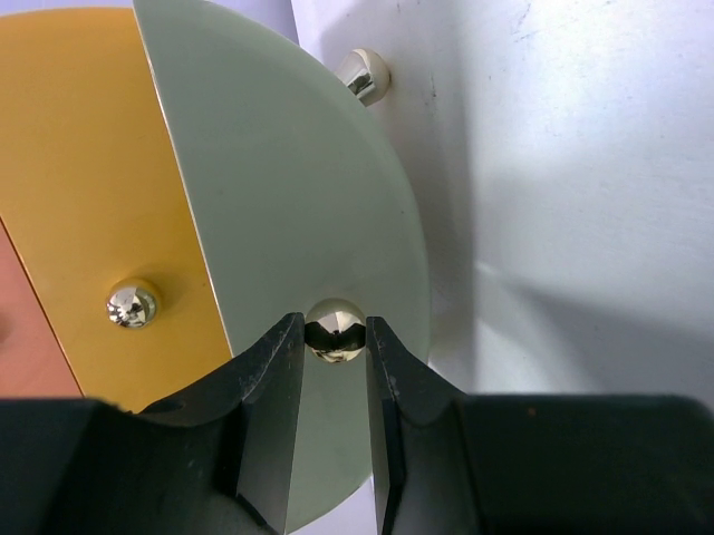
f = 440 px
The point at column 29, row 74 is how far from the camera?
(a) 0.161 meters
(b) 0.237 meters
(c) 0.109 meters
(a)
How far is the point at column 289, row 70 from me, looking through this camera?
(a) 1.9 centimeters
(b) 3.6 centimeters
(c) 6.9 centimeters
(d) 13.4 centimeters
(d)
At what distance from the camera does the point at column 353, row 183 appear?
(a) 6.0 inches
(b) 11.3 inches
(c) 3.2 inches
(a)
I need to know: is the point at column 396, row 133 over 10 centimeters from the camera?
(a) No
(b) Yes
(b)
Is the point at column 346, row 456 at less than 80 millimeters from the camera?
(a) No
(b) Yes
(a)
